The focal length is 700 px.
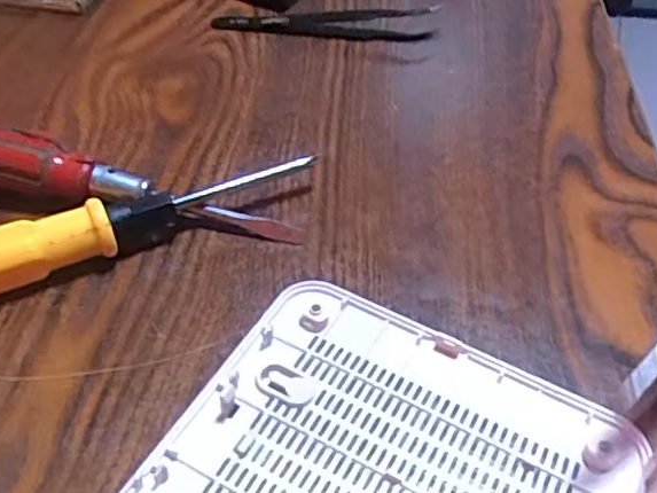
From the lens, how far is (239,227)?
0.254 metres

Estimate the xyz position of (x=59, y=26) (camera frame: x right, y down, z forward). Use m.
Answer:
(-0.134, -0.109, 0.350)

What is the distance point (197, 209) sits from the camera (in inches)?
9.98

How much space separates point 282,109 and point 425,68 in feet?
0.258

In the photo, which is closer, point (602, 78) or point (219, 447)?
point (219, 447)

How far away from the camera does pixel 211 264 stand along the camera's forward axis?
24.5cm

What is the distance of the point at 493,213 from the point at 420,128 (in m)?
0.056

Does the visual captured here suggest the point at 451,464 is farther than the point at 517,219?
No

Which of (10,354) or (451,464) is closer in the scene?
(451,464)

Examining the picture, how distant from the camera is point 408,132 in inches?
11.88

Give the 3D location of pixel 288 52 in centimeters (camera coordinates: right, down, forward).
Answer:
(-1.9, -9.4, 33.8)

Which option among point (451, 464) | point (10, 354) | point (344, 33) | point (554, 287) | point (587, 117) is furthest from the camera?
point (344, 33)

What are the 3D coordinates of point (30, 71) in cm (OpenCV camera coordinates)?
(-13.7, -8.0, 32.3)

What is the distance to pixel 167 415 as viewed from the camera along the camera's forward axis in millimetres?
203

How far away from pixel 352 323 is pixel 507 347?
50mm

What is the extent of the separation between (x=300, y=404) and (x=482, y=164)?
5.43 inches

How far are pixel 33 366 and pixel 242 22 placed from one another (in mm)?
210

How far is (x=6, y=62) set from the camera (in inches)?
12.81

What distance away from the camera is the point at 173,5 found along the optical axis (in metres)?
0.365

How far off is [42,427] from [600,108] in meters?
0.262

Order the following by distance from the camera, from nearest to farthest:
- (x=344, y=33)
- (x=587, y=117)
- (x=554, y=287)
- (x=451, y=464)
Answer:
(x=451, y=464), (x=554, y=287), (x=587, y=117), (x=344, y=33)

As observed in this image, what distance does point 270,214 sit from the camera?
0.262 meters

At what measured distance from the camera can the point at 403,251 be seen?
25.3 cm
